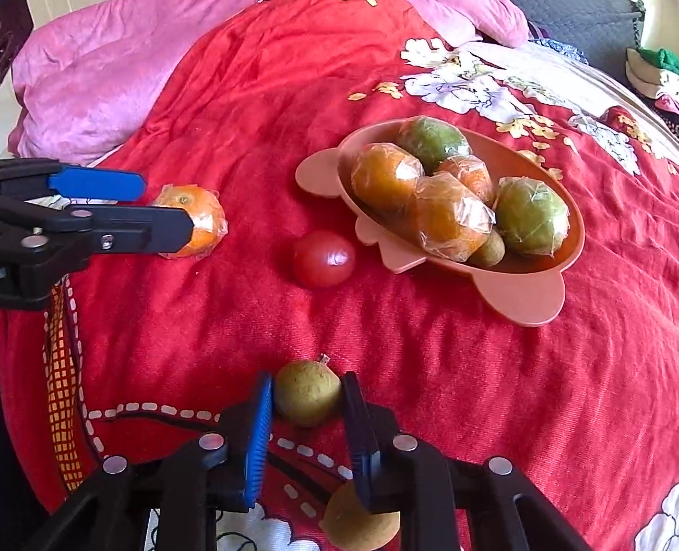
Operator: quick check: the pink plate at column 535, row 302 or the orange at column 201, row 219 closer to cam? Answer in a sentence.
Robot: The pink plate is nearer the lens.
Operator: What's the depth to the red tomato at column 323, row 258? (in cm) Answer in a sentence.
Robot: It's about 14.0 cm away.
Operator: Of the two, the small brown fruit at column 307, row 396 and pixel column 191, row 332, which one is farther back? Answer in a sentence.
Robot: That's pixel column 191, row 332.
Operator: How far is the red tomato at column 323, row 258 located from the pink plate at column 535, row 302? (in cm) Answer in a sentence.
Robot: They're about 9.4 cm apart.
Operator: In this picture, how far from the camera is pixel column 174, row 172? (in cm) Answer in a sentence.
Robot: The depth is 19.6 cm.
Operator: Distance from camera: which is greater, pixel column 430, row 83 or pixel column 500, row 154? Tell me briefly.
Robot: Pixel column 430, row 83.
Operator: How far does the camera sit from pixel column 421, row 237? (in cm) Answer in a sentence.
Robot: That's 13.0 cm.
